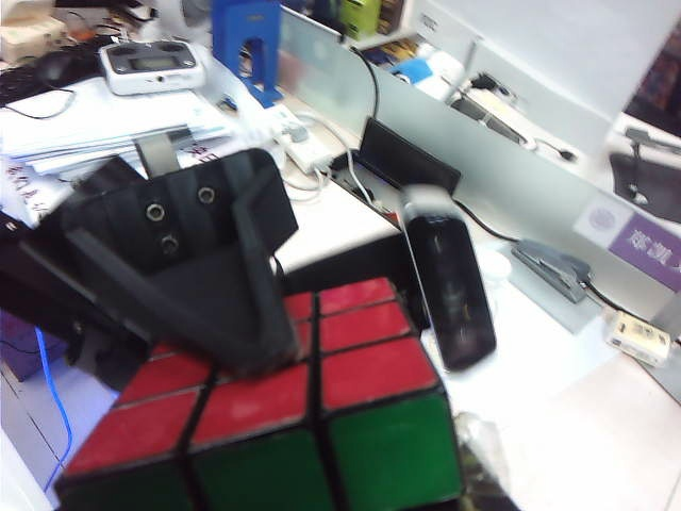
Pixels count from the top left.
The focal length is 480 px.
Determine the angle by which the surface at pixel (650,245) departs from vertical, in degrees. around 0 degrees
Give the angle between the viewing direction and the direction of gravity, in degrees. around 43 degrees
